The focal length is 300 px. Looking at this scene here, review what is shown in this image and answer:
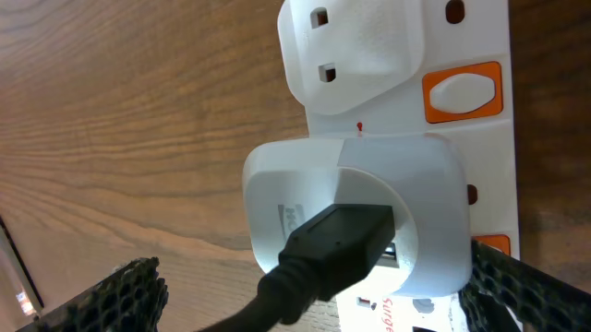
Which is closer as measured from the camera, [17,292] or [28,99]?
[28,99]

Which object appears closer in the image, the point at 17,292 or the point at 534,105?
the point at 534,105

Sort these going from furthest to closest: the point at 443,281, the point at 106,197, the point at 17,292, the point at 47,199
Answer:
the point at 17,292, the point at 47,199, the point at 106,197, the point at 443,281

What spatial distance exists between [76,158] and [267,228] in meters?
0.261

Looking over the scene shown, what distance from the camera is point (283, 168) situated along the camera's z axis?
86 millimetres

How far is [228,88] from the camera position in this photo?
16.2 cm

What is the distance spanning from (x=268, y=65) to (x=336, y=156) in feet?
0.281

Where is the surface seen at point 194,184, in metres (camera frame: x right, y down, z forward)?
(-0.064, 0.013, 0.196)

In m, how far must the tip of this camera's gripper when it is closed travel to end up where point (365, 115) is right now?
0.057

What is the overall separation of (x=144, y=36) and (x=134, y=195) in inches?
4.77

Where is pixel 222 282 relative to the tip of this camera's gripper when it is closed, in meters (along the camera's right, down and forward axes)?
(-0.049, 0.047, 0.111)

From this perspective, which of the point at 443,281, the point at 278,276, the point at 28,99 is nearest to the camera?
the point at 278,276

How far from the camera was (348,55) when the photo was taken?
0.096 meters

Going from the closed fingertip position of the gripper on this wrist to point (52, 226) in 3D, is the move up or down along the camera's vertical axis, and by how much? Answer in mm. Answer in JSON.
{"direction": "down", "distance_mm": 36}

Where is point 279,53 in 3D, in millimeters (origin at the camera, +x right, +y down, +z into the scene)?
(-6, -53, 142)

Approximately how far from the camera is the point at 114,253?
0.279 metres

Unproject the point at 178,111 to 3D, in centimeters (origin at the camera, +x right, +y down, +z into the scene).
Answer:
(-7.1, -3.3, 18.7)

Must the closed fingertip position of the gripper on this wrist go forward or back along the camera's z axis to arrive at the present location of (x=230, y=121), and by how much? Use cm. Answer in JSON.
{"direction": "forward", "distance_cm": 7.3}

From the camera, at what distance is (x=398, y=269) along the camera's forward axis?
0.239 feet

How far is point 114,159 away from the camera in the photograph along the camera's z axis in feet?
0.783

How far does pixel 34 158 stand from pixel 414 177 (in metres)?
0.397

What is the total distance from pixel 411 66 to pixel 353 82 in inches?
0.72

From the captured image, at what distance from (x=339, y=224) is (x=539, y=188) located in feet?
0.279

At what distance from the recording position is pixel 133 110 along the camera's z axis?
0.691 ft

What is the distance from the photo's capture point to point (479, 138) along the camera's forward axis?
0.089 meters

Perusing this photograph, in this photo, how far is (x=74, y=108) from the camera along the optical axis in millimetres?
252

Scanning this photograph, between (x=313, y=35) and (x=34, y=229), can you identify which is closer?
(x=313, y=35)
